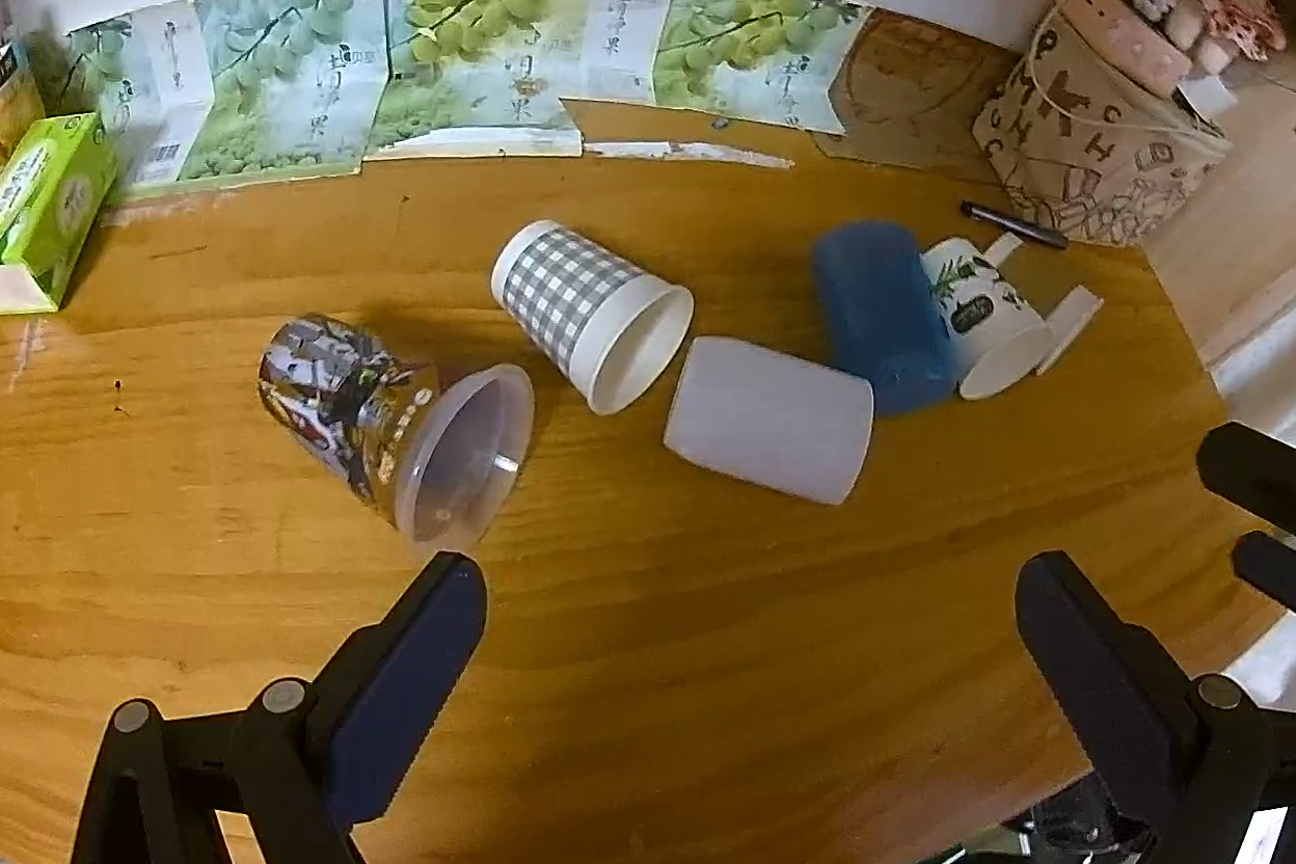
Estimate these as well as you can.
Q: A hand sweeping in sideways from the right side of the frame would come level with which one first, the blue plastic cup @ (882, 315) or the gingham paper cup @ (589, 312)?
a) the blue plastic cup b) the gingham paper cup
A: a
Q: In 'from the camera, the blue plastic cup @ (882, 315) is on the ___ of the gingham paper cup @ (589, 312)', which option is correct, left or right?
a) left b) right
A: b
